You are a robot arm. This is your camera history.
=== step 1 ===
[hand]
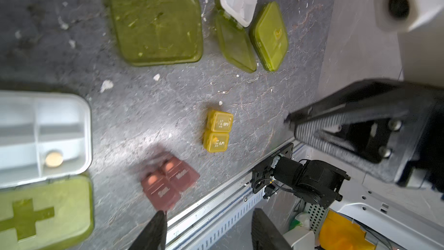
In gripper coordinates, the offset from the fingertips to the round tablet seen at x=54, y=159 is 12.8 centimeters left, 0.5 centimeters up and 4.7 centimeters forward.
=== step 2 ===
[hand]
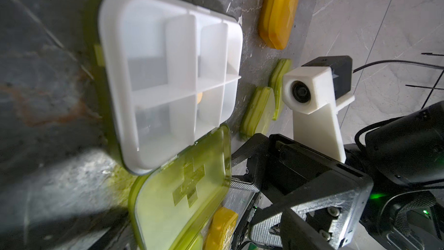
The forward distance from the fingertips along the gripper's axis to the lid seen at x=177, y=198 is 1.8 centimeters.
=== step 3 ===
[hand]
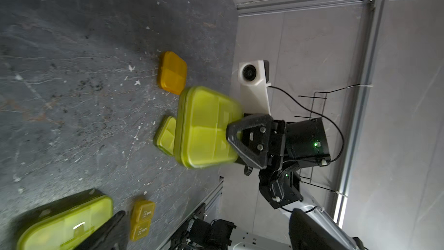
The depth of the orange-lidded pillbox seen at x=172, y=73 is 32.6 centimeters.
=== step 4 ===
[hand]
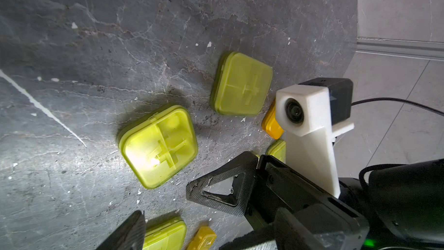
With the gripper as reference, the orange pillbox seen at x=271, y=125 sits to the right.
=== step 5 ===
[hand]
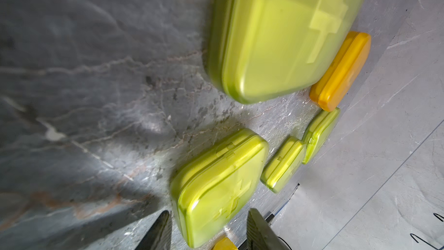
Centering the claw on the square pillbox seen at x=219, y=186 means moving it 0.5 centimeters right and 2.1 centimeters up.
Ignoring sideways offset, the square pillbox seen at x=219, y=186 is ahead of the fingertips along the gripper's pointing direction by 0.5 centimeters.
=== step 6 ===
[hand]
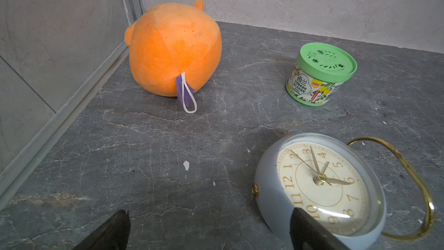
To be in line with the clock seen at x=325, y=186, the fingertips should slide 8.0 centimeters right.
